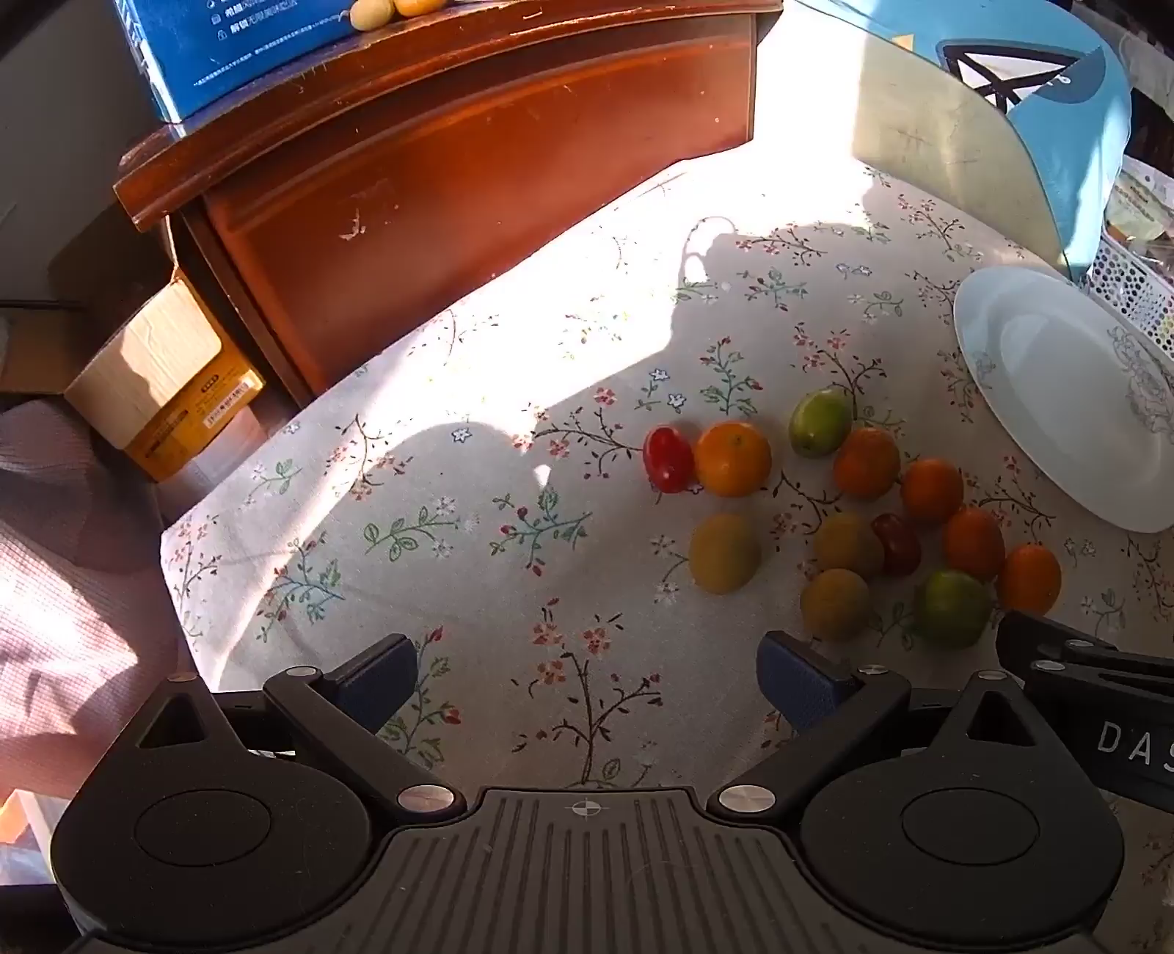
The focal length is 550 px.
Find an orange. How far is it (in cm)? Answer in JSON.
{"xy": [731, 455], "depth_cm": 21.2}
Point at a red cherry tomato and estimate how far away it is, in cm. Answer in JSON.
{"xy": [670, 468], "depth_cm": 22.0}
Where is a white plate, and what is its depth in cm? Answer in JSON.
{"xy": [1045, 402], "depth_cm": 22.8}
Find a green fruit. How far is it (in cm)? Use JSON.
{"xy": [821, 419], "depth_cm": 21.8}
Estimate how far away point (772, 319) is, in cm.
28.1
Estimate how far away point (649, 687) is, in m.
0.188
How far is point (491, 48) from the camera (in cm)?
20.4
